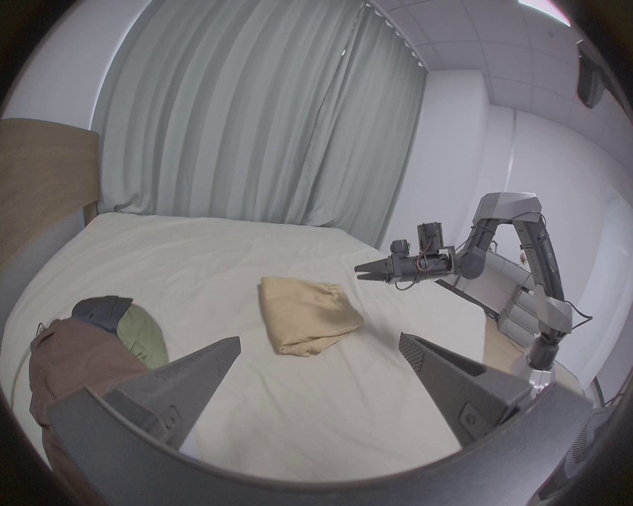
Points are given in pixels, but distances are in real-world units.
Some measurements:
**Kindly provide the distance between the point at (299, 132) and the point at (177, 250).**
approximately 114.3 centimetres

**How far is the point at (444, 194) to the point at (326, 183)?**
approximately 149.0 centimetres

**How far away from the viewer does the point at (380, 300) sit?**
approximately 61.3 centimetres

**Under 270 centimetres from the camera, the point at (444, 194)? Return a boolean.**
true

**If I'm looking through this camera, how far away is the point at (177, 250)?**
approximately 54.1 centimetres

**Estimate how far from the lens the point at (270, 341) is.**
approximately 34.4 centimetres

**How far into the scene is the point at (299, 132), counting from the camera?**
approximately 111.9 centimetres

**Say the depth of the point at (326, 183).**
approximately 142.2 centimetres

